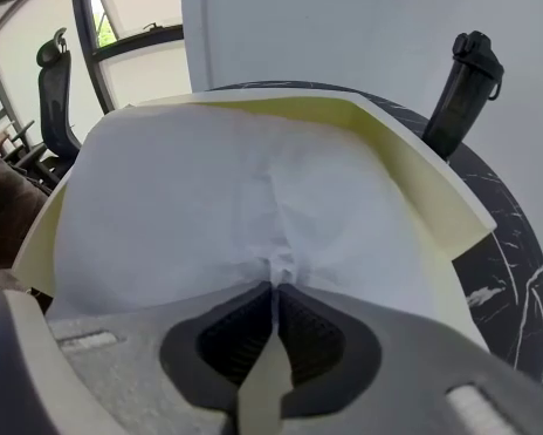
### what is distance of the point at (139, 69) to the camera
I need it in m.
Around 0.914 m.

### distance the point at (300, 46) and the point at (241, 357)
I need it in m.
Just about 1.239 m.

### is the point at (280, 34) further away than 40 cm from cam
yes

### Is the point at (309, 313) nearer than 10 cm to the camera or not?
yes

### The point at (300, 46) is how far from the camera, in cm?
The depth is 73.2 cm.

